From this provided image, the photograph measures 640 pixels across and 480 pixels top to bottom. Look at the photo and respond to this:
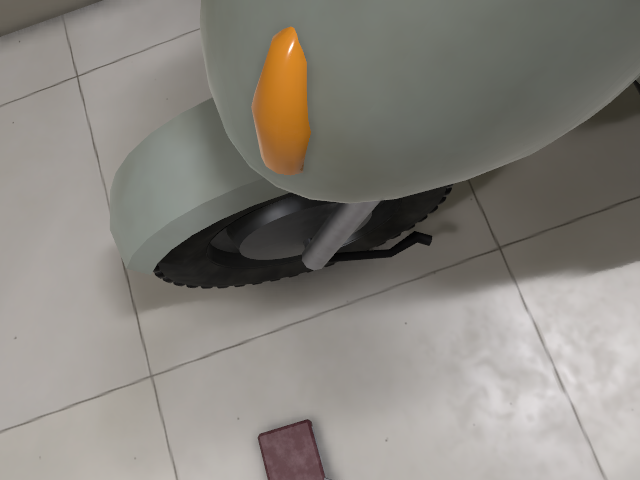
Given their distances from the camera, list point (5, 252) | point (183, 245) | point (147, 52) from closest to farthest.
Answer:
point (183, 245), point (5, 252), point (147, 52)

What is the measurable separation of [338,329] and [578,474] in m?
0.40

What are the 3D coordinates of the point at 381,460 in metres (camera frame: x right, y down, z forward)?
(0.092, 0.330, 0.861)

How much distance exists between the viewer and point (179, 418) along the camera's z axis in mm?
917

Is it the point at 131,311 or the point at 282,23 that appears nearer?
the point at 282,23

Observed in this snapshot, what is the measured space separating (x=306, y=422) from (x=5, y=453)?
1.649 feet

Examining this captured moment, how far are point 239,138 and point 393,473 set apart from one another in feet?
2.05

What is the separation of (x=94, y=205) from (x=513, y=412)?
2.572 feet

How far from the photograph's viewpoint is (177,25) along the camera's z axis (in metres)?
1.11

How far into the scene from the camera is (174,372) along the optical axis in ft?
3.08

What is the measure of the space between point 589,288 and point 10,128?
1071 millimetres

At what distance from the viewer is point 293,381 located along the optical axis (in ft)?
2.98

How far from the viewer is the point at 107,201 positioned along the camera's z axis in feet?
3.40

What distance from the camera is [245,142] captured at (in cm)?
41.8

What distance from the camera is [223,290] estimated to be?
3.159 ft

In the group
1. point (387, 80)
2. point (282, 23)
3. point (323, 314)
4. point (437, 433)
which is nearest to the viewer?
point (387, 80)

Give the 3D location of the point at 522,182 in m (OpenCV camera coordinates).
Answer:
(0.332, -0.094, 0.943)

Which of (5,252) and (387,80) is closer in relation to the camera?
(387,80)

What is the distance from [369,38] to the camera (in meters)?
0.28

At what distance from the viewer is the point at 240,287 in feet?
3.15

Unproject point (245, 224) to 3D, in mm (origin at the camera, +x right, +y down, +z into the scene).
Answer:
(-90, -19, 693)

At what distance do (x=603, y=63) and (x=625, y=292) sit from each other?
701 millimetres
